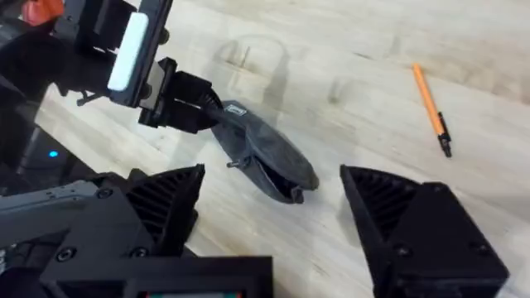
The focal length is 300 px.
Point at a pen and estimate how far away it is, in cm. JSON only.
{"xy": [436, 117], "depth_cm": 42.3}
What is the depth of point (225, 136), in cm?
51.4
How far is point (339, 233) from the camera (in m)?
0.470
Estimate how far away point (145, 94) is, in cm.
33.1
